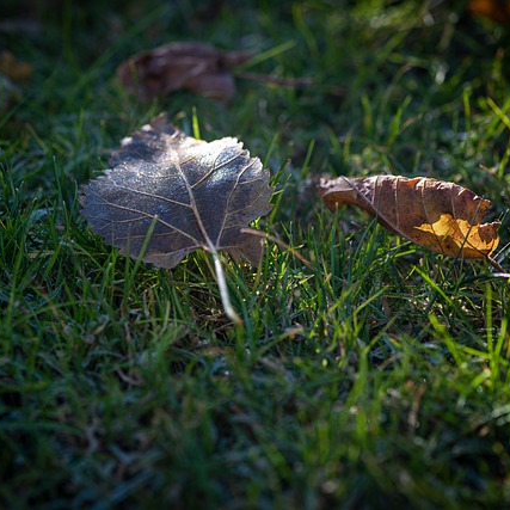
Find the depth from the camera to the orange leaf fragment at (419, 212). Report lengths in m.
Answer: 0.338 meters
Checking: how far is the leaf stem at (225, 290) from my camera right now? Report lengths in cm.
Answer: 29.5 centimeters
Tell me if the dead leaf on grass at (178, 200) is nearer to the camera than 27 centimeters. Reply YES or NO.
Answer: NO
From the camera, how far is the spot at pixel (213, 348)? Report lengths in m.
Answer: 0.311 meters
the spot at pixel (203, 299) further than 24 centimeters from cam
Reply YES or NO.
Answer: YES
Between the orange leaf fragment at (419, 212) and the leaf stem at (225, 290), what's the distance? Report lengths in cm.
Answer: 8.4 centimeters
